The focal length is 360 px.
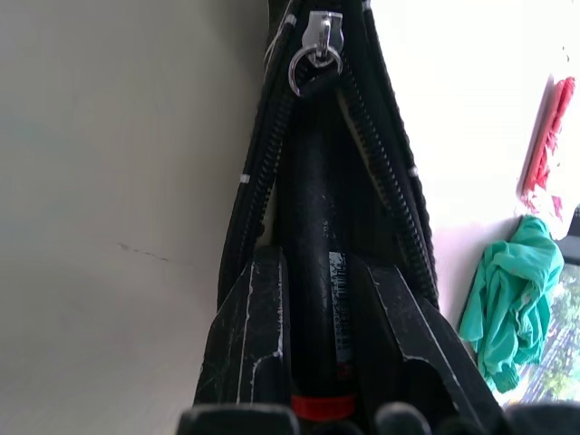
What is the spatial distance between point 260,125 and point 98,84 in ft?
0.15

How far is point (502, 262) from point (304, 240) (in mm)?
304

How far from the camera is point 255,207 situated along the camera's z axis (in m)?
0.09

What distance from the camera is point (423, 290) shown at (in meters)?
0.08

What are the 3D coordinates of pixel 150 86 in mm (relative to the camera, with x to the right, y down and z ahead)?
(-38, -37, 101)

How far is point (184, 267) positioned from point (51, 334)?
0.04m

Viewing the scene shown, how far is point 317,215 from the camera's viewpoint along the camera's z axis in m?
0.09

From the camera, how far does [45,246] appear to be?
0.298ft

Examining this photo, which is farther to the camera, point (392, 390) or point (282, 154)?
point (282, 154)

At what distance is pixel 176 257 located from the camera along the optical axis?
114 millimetres

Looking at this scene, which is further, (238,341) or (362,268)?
(362,268)

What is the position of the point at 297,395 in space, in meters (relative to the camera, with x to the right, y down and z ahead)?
(0.003, 0.042, 0.084)

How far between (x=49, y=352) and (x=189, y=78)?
0.09 metres

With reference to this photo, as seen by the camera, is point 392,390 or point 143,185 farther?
point 143,185

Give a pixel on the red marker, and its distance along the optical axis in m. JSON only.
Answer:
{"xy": [314, 300], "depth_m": 0.088}

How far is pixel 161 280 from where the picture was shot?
112mm

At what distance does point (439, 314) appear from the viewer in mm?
68

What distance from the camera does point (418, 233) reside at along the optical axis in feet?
0.28
